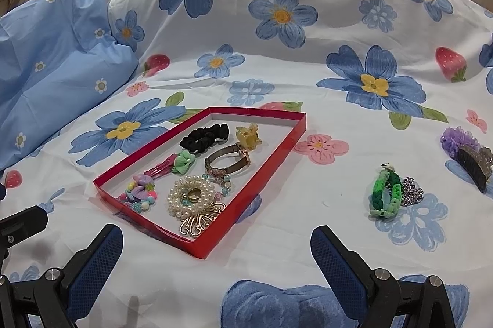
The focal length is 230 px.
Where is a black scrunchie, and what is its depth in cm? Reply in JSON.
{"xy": [201, 138], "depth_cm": 38.6}
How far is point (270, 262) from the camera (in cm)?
17.2
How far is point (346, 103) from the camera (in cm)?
38.1
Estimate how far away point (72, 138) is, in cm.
49.7
